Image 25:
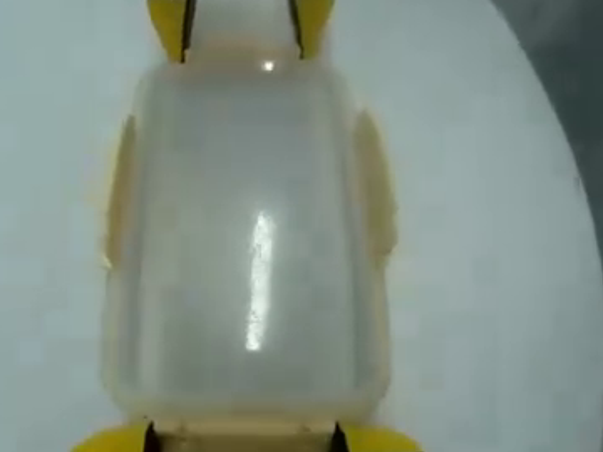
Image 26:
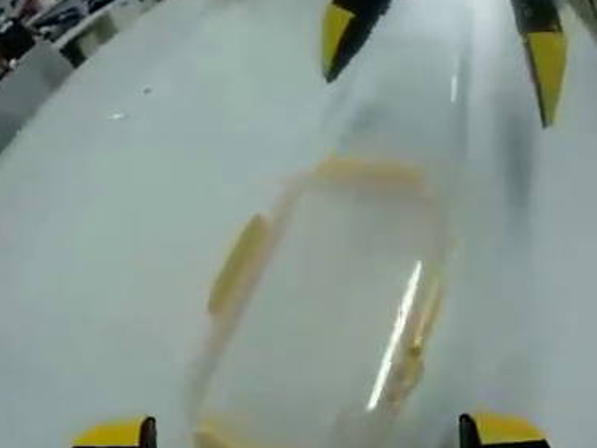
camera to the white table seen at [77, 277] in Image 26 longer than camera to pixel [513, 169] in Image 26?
Yes.
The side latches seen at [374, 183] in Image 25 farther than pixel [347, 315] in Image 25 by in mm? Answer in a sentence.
Taking pixel [347, 315] in Image 25 as the reference, the side latches seen at [374, 183] in Image 25 is farther away by 27mm.
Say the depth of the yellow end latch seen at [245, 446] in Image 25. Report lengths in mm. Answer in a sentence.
The range from the camera to the yellow end latch seen at [245, 446] in Image 25 is 100mm.
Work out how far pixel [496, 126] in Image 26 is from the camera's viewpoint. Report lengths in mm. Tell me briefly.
Pixel [496, 126] in Image 26 appears at a camera distance of 223mm.
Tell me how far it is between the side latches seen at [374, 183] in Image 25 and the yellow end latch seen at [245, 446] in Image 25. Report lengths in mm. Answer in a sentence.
The direct distance between the side latches seen at [374, 183] in Image 25 and the yellow end latch seen at [245, 446] in Image 25 works out to 122mm.
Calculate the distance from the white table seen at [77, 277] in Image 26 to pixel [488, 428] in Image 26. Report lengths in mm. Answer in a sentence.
Taking depth into account, the white table seen at [77, 277] in Image 26 and pixel [488, 428] in Image 26 are 307mm apart.
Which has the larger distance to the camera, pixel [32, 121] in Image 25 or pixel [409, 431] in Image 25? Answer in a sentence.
When pixel [32, 121] in Image 25 and pixel [409, 431] in Image 25 are compared by camera distance, the farther is pixel [32, 121] in Image 25.
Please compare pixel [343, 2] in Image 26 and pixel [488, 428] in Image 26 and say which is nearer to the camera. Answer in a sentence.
The nearer to the camera, of pixel [343, 2] in Image 26 and pixel [488, 428] in Image 26, is pixel [488, 428] in Image 26.
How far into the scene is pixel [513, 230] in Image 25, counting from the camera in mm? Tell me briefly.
Measured from the camera, pixel [513, 230] in Image 25 is 173mm away.
